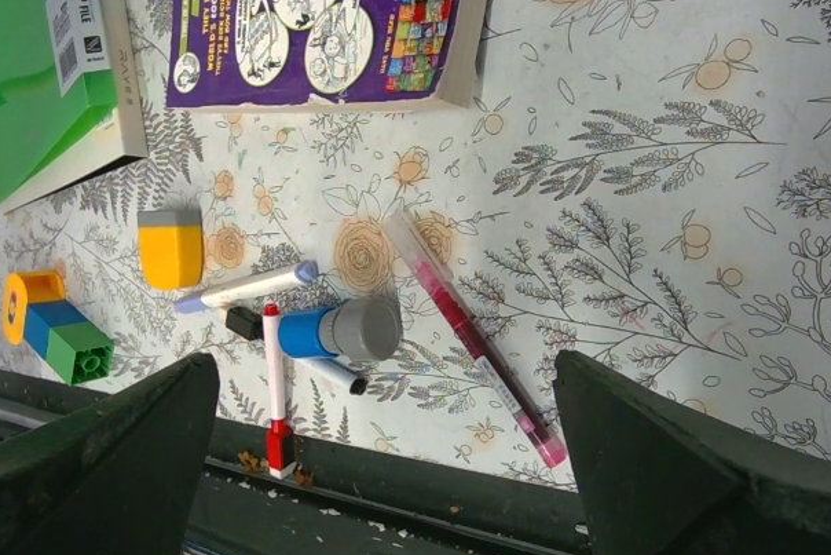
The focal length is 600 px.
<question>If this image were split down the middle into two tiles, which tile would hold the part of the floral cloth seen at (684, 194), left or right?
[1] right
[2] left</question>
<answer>1</answer>
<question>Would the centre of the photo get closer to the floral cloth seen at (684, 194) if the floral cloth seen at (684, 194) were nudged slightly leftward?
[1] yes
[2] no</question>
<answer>1</answer>
